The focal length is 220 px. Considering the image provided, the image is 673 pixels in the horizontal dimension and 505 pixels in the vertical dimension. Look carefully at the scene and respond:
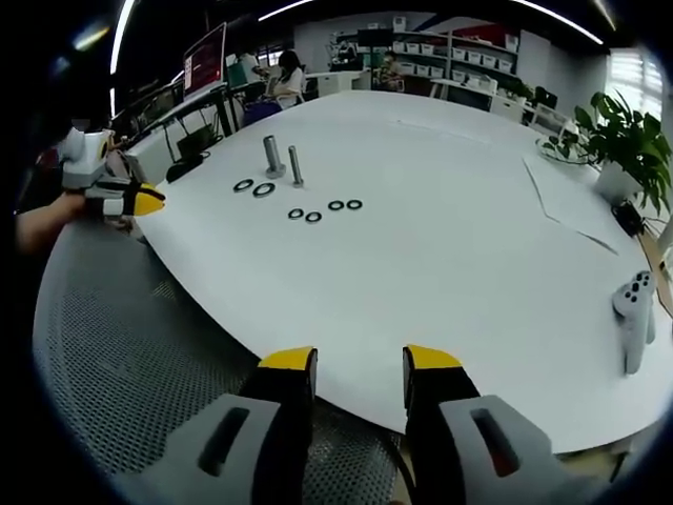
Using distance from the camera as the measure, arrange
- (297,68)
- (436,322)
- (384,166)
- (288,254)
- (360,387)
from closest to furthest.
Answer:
(360,387) → (436,322) → (288,254) → (384,166) → (297,68)

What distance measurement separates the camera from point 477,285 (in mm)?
181

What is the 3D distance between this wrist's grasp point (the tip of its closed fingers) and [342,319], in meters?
0.047

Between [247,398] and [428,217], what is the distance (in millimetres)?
242

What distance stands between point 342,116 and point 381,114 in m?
0.116

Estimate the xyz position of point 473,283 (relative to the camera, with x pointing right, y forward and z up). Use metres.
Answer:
(0.117, 0.183, -0.030)

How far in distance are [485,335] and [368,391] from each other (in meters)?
0.105

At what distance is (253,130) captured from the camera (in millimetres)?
559

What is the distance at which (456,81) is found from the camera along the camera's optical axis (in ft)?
10.354

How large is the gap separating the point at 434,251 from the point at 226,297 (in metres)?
0.210

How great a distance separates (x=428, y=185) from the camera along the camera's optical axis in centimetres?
28.9

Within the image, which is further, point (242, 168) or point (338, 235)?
point (242, 168)

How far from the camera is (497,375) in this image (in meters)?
0.125

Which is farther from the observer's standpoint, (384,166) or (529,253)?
(384,166)

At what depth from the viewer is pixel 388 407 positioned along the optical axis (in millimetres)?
123

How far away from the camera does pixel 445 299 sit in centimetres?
17.6

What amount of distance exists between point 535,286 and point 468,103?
419.5 cm

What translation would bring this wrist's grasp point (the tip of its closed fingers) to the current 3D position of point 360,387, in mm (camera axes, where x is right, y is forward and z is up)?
(-3, 7, -40)

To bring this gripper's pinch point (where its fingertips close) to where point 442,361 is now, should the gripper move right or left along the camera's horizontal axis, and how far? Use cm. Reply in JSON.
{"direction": "right", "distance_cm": 2.8}

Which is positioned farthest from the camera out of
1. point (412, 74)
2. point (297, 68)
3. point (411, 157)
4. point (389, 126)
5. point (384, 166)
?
point (412, 74)

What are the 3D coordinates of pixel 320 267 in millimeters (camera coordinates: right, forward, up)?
(-27, 206, -15)

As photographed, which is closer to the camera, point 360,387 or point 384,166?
point 360,387

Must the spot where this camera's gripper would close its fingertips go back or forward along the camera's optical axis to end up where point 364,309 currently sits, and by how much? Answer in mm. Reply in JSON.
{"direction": "forward", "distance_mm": 48}

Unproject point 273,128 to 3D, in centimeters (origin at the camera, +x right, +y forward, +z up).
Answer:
(-21.3, 54.0, 34.9)

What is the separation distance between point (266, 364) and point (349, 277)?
0.397 ft

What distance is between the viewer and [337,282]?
0.194m

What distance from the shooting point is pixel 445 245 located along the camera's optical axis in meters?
0.215
